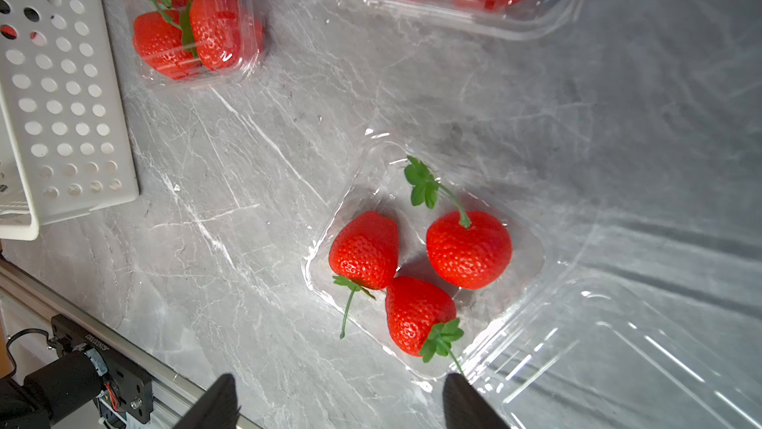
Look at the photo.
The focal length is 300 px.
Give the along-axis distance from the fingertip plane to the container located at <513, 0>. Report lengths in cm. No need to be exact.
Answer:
Approximately 8 cm.
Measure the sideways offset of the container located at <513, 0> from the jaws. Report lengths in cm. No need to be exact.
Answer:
Something like 7 cm right.
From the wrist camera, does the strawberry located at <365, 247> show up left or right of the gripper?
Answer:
Looks like right.
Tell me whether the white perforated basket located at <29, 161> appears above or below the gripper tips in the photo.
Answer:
The white perforated basket located at <29, 161> appears above the gripper tips in the photo.
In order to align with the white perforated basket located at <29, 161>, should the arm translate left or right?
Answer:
I'm going with left.
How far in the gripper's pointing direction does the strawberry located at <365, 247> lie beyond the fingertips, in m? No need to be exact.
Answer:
Something like 0.08 m.
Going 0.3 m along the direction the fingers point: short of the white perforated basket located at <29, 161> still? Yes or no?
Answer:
no
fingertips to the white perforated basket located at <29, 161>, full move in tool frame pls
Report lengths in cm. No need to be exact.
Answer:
You'd move 22 cm left, 3 cm up and 14 cm forward.
